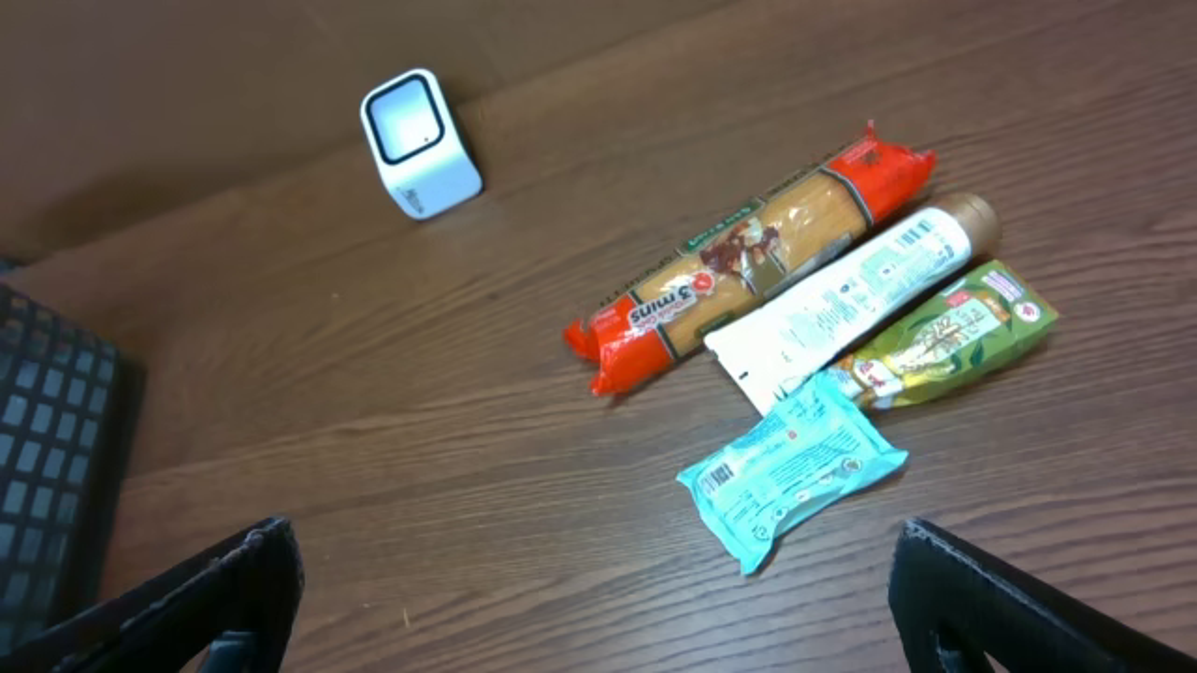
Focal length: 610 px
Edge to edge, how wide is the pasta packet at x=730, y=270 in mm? In reality, the pasta packet at x=730, y=270 is 72 millimeters wide.
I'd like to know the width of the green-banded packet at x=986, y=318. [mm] In reality, the green-banded packet at x=986, y=318 is 57 millimeters wide.
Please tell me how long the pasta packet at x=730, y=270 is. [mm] Lengthwise, the pasta packet at x=730, y=270 comes in at around 285 millimeters.
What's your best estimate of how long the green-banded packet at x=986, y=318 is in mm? Based on the photo, the length of the green-banded packet at x=986, y=318 is estimated at 128 millimeters.
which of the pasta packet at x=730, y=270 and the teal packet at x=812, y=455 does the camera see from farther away Of the two, the pasta packet at x=730, y=270 and the teal packet at x=812, y=455, the farther is the pasta packet.
